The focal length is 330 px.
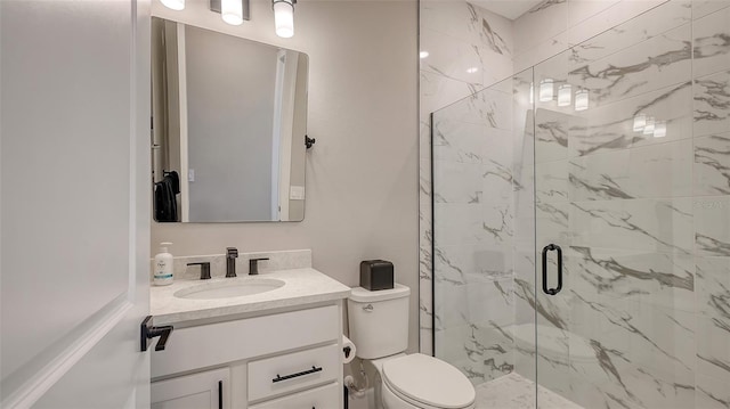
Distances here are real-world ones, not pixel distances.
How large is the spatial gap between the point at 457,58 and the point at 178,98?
1737 mm

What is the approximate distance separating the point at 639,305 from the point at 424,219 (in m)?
1.15

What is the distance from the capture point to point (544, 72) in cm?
198

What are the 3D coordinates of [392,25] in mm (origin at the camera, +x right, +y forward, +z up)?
(169, 2006, 1081)

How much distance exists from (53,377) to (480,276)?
2148 millimetres

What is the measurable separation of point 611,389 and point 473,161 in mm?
1451

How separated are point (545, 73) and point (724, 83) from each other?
79cm

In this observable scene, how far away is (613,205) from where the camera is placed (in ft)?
5.67

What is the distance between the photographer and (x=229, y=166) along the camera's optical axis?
155 cm

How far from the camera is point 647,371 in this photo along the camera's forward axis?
1.62 metres

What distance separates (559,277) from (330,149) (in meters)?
1.46

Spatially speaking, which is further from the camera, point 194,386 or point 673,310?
point 673,310

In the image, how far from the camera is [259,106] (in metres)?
1.62

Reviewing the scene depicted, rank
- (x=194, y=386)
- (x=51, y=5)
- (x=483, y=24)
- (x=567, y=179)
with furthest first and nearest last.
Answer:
(x=483, y=24) > (x=567, y=179) > (x=194, y=386) > (x=51, y=5)

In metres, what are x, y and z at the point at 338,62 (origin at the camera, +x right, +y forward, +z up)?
(-0.15, 1.82, 0.78)

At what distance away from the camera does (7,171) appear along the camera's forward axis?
0.28 metres

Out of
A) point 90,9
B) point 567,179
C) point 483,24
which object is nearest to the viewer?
point 90,9

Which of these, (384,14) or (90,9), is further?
(384,14)

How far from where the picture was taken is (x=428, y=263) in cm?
212

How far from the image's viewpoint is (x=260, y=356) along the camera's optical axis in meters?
1.11

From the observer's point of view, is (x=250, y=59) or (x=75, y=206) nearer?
(x=75, y=206)

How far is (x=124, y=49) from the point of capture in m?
0.57

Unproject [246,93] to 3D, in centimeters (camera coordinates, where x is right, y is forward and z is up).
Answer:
(-56, 158, 53)
